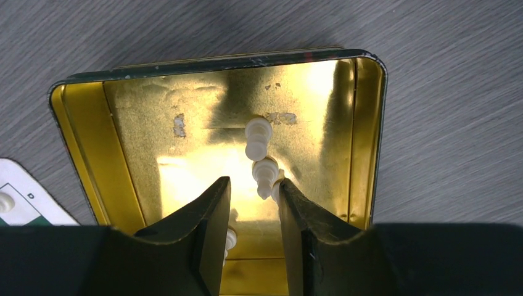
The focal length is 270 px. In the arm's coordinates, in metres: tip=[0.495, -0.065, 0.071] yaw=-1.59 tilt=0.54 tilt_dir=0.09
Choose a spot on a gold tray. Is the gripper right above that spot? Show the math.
Gold tray: pixel (153, 118)
Going straight down, the gripper lands at: (256, 165)
Error right in the image ≈ -0.075 m
Error up in the image ≈ 0.026 m
Image right, in the arm's axes = (cos(yaw), sin(yaw)) = (cos(-1.59), sin(-1.59)) = (-0.019, -1.000)
Image up, in the arm's axes = (-sin(yaw), cos(yaw)) = (1.000, -0.019)
Move = error right · image right + error up · image up = -0.075 · (-0.019, -1.000) + 0.026 · (1.000, -0.019) = (0.027, 0.075) m
Goal = tip + move = (0.495, -0.065) + (0.027, 0.075) = (0.522, 0.010) m
Length of the move = √(0.027² + 0.075²) = 0.080 m
Lined up (within 0.02 m)? 0.080 ≥ 0.02, so no
